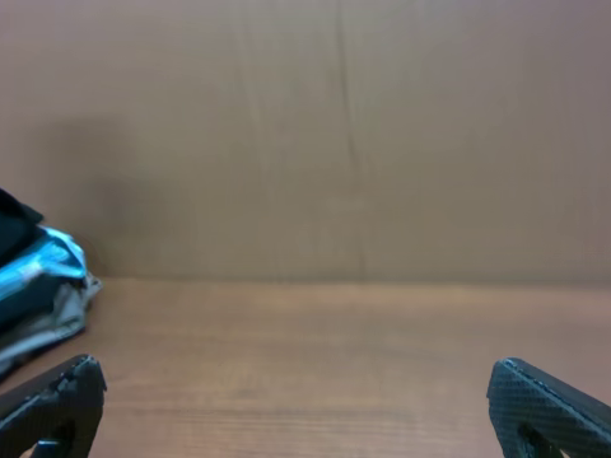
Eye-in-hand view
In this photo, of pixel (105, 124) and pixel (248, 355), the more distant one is pixel (105, 124).
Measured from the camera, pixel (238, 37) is 58.0 cm away.
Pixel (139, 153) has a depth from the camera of 69.0 cm.
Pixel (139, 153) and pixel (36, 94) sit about 20.8 cm from each other.
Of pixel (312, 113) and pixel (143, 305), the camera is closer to pixel (312, 113).
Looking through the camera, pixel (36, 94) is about 69.1 cm away.
